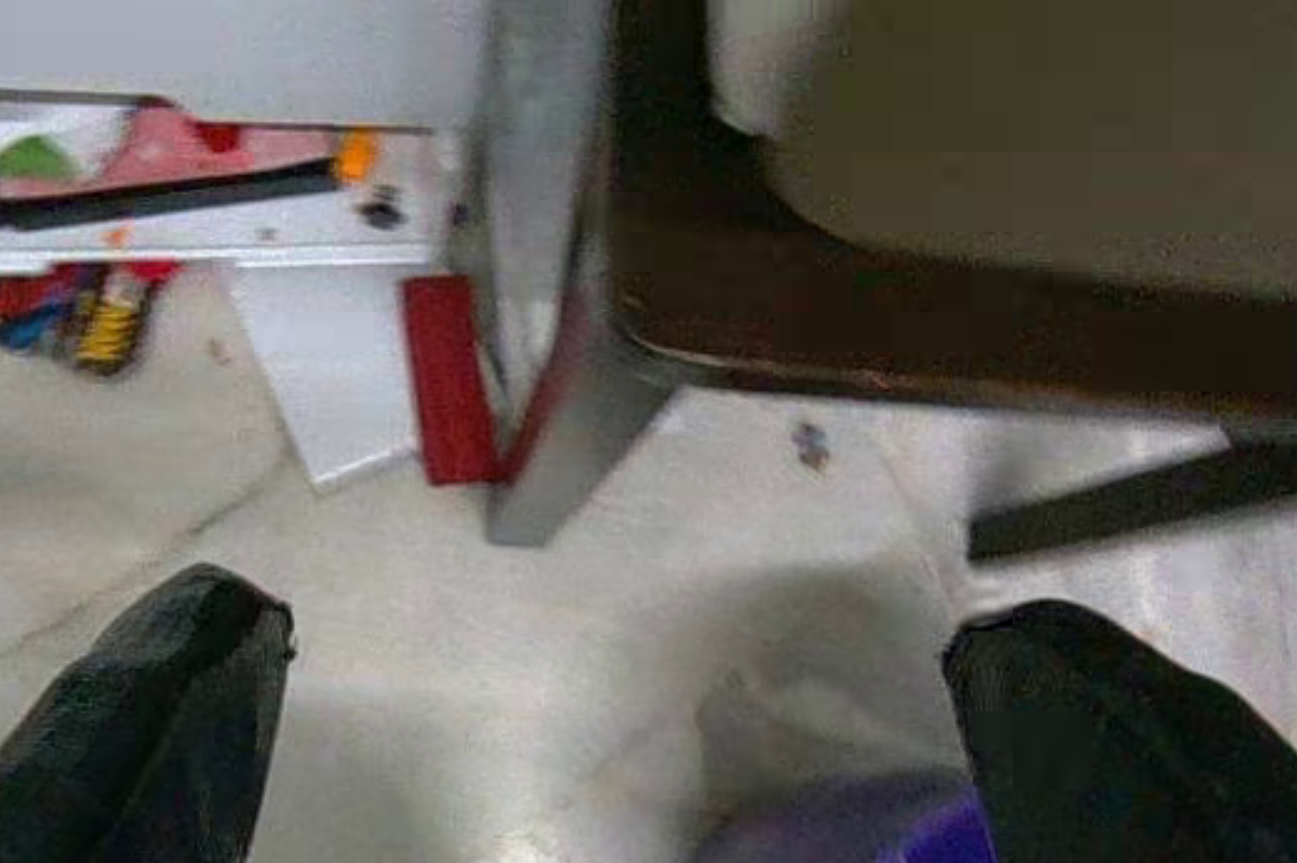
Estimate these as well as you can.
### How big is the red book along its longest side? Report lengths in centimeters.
13.9

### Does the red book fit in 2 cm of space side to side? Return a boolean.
False

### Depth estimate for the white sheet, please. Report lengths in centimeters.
67.9

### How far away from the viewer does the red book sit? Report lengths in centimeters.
67.6

